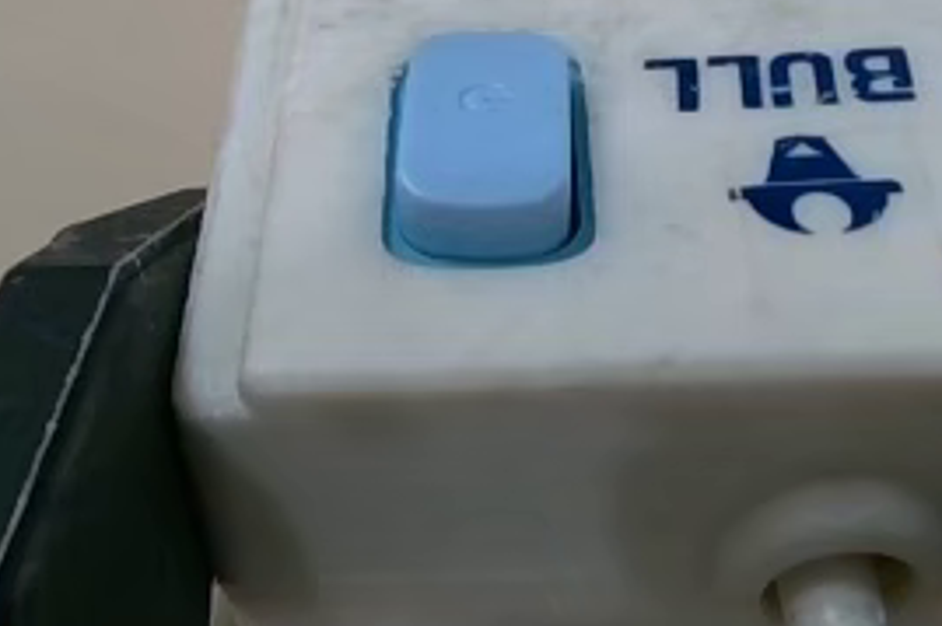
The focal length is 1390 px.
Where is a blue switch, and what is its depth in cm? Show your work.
Location: (485, 166)
Endpoints: (393, 146), (576, 146)
Apparent size = 576 - 393 = 183 px
Physical size ≈ 1.0 cm
Depth = focal length · physical size / apparent size = 1390 · 1.0 / 183 = 7.6 cm
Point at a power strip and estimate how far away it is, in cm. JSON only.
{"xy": [656, 260], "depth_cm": 7.8}
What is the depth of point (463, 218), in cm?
7.6
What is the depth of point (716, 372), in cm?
7.4
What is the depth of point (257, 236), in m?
0.080
